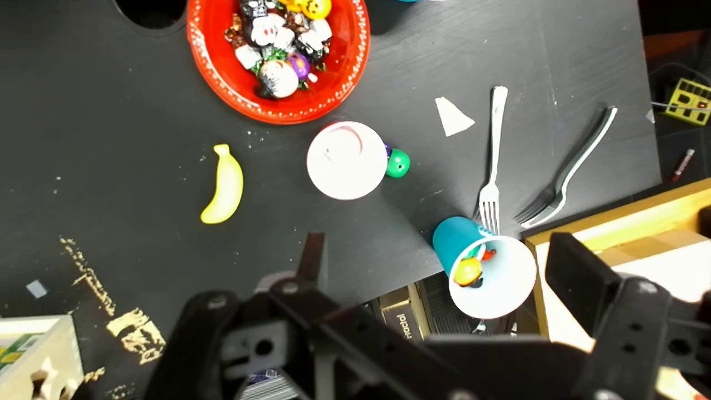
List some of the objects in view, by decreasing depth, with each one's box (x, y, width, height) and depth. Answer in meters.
- yellow electronic device: [663, 78, 48, 48], 1.348 m
- silver fork: [520, 106, 98, 123], 0.550 m
- silver fork: [478, 86, 30, 148], 0.539 m
- white paper scrap: [435, 97, 40, 40], 0.506 m
- green toy ball: [385, 148, 25, 30], 0.483 m
- blue paper cup: [433, 216, 104, 103], 0.477 m
- yellow ball: [453, 257, 29, 30], 0.475 m
- yellow toy banana: [201, 144, 42, 80], 0.466 m
- wrapped candy: [310, 19, 22, 24], 0.433 m
- wrapped candy: [235, 44, 28, 29], 0.426 m
- wrapped candy: [285, 12, 24, 22], 0.422 m
- wrapped candy: [274, 27, 22, 23], 0.420 m
- wrapped candy: [287, 53, 23, 27], 0.416 m
- wrapped candy: [244, 16, 35, 31], 0.405 m
- wrapped candy: [256, 60, 43, 39], 0.405 m
- red bowl: [187, 0, 183, 124], 0.397 m

